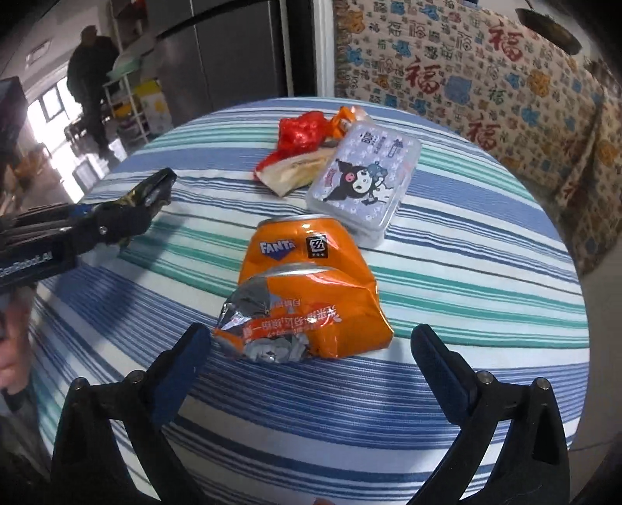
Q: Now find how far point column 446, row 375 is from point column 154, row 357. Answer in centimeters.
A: They're about 16.3 centimeters apart.
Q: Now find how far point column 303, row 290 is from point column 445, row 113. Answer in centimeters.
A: They're about 83.8 centimeters apart.
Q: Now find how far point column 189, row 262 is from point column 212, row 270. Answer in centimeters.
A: They're about 2.3 centimeters apart.
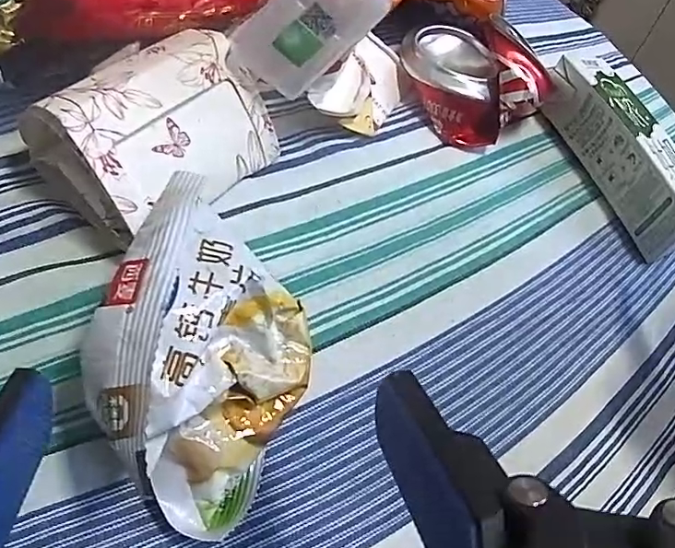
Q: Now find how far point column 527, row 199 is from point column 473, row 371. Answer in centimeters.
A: They're about 10.5 centimeters apart.
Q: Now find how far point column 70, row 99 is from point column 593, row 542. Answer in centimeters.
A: They're about 18.7 centimeters apart.
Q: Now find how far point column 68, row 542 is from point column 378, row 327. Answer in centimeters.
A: They're about 12.9 centimeters apart.
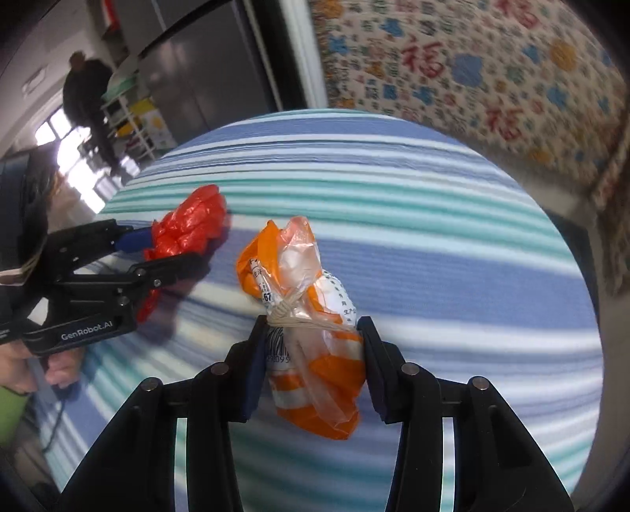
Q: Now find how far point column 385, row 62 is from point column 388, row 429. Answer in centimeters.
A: They're about 75.7 centimeters apart.
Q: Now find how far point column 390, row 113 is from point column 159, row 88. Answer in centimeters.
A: They're about 122.6 centimeters apart.
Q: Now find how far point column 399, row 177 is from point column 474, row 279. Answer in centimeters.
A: They're about 11.0 centimeters apart.
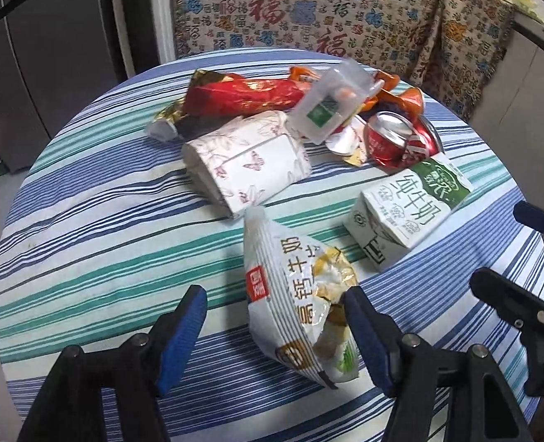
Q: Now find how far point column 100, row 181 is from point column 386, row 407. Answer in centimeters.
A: They're about 28.3 centimeters apart.
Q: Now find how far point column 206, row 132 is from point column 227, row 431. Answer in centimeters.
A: They're about 22.6 centimeters apart.
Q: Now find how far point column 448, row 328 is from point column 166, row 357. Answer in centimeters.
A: They're about 18.4 centimeters apart.
